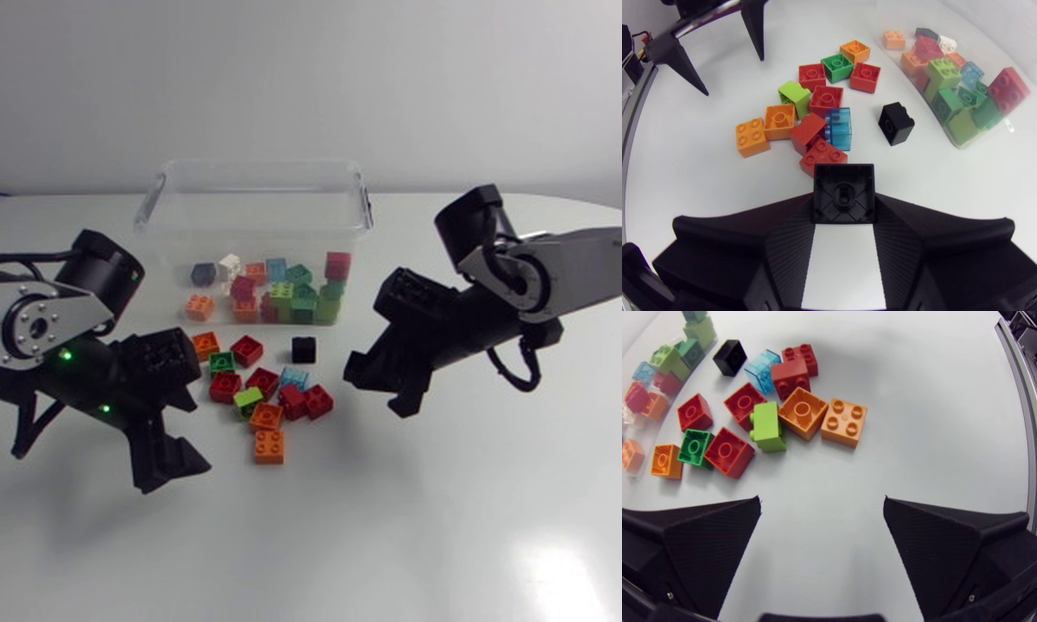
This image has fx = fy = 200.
Say which is more distant from the camera: the spot at (1011,165) or the small black brick located at (844,192).
spot at (1011,165)
What's the camera's distance to the spot at (983,120) in millimetres? Number only.
140
How far away does the spot at (838,161) sit from the point where this was shot in millimetres? Number only.
171
the depth at the spot at (860,13) in millimetres? Number only.
348
Looking at this photo, what's the depth of the spot at (754,129) in millimetres? Number only.
192
how far is it the small black brick located at (844,192) to the spot at (983,120)
(Unit: millimetres) Number only.
149
The spot at (808,65) is how far from the camera in millimetres? Number only.
228
